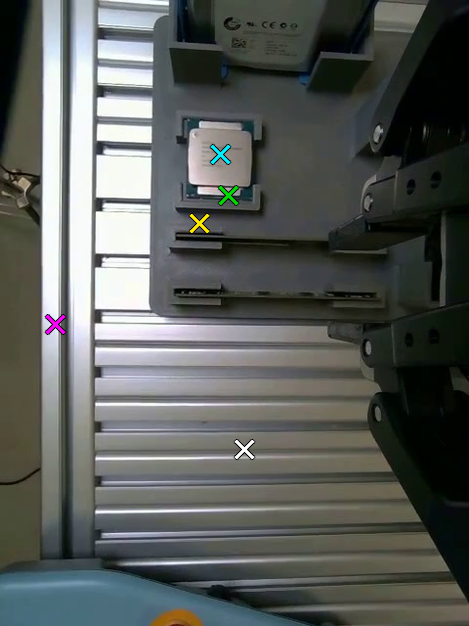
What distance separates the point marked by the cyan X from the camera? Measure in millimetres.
255 millimeters
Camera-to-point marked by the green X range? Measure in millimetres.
258 millimeters
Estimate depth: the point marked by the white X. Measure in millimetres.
285 millimeters
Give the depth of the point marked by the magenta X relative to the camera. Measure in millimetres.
272 millimeters
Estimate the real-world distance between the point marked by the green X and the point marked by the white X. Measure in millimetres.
183 millimeters
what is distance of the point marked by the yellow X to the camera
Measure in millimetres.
269 millimeters
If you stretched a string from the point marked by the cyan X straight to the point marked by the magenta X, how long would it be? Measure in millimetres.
165 millimeters
